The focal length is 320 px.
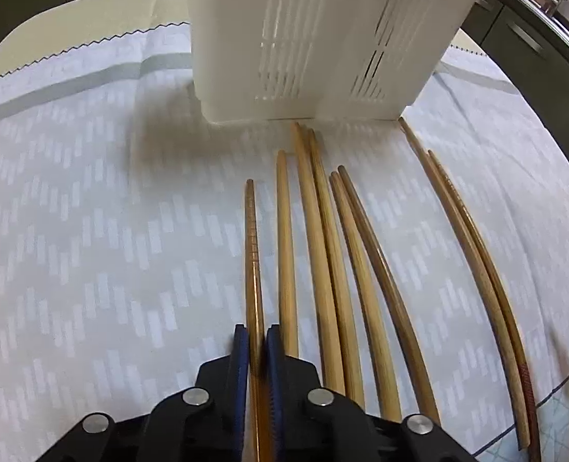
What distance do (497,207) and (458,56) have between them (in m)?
0.213

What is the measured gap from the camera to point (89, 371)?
10.7cm

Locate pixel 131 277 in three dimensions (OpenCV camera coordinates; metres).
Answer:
(-0.067, 0.020, 0.129)

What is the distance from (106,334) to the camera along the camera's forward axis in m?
0.116

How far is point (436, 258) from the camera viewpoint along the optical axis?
0.160m

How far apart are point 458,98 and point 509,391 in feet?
0.769

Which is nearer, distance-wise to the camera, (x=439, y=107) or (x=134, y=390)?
(x=134, y=390)

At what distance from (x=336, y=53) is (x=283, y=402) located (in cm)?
14.9

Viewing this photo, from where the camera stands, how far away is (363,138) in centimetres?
18.7

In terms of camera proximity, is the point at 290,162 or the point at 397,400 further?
the point at 290,162

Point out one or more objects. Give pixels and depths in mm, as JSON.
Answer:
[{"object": "grey-white tablecloth", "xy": [52, 255], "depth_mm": 125}, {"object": "white slotted utensil holder", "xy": [336, 12], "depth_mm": 115}, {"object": "pale chopstick", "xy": [286, 255], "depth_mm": 143}]

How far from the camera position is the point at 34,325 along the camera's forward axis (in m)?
0.109

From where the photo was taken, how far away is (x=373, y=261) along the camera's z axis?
15.2 cm

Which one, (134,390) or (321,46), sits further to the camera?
(321,46)

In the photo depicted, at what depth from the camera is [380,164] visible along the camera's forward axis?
0.180m

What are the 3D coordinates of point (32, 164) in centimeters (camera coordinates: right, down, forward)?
(-14.9, -4.4, 14.4)

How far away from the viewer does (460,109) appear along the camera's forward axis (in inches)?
9.00

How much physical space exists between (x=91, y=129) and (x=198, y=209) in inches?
3.61
